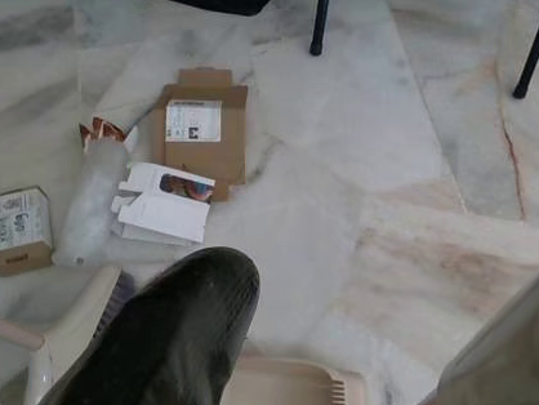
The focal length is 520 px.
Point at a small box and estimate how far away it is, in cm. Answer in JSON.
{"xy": [17, 228], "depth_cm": 77.5}
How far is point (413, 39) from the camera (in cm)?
99.6
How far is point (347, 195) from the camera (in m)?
0.860
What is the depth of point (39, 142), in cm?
87.4
